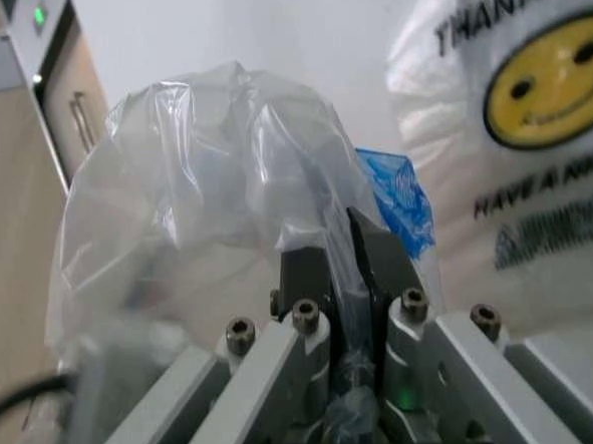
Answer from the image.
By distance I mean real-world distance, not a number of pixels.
As the crow flies, point (x=544, y=253) to point (x=279, y=57) is 39.7 centimetres.
Point (x=544, y=253) is at a depth of 34.8 centimetres.
Going straight from point (x=196, y=152) to point (x=274, y=194) covers 4.1 centimetres.
Of point (x=203, y=125) and point (x=279, y=57), nearest the camera position is point (x=203, y=125).
The distance of point (x=203, y=125) from point (x=521, y=127) is about 33.5 centimetres.
From the viewpoint of this photo, point (x=274, y=194) is 12.5 centimetres away.
Point (x=521, y=127) is at a depth of 33.2 centimetres.
